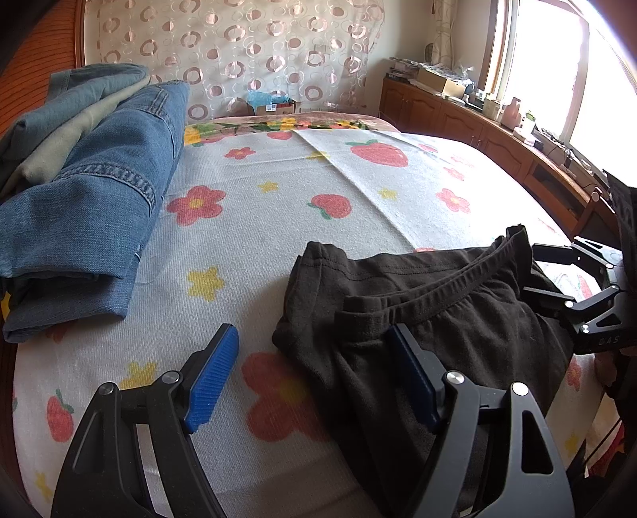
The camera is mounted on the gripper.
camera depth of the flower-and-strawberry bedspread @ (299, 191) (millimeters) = 201
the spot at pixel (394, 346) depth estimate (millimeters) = 102
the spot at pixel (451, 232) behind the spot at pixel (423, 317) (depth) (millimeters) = 63
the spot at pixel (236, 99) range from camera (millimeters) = 1443
